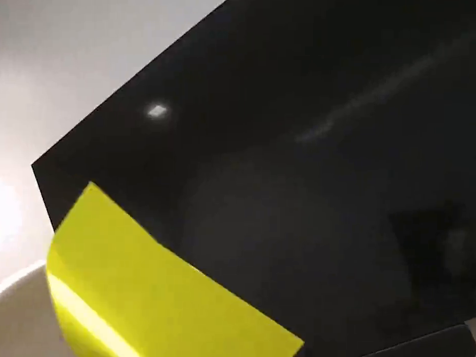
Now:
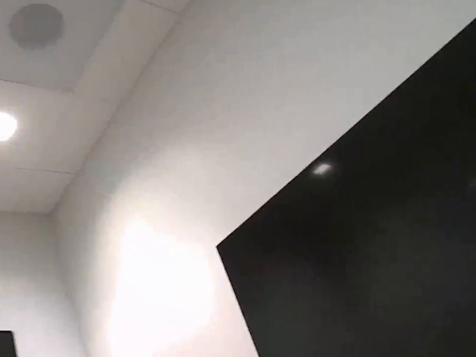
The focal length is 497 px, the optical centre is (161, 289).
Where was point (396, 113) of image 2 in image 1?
[215, 33]
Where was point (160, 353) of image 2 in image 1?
out of view
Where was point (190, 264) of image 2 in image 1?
[7, 187]
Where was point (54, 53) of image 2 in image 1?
out of view
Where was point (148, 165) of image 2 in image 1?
out of view
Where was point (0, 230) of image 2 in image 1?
out of view
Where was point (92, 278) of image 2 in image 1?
out of view
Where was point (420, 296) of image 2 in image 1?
[225, 218]
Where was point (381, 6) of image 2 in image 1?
out of view
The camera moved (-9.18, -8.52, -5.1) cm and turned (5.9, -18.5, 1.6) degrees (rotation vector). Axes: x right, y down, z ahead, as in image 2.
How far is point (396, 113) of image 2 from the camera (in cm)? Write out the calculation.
Match in image 1: (215, 33)
Lens distortion: too large to triangulate
Estimated depth ≈ 126.6 cm
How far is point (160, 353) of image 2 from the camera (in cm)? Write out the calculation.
Match in image 1: out of view, so can't triangulate
Estimated depth ≈ 241.1 cm
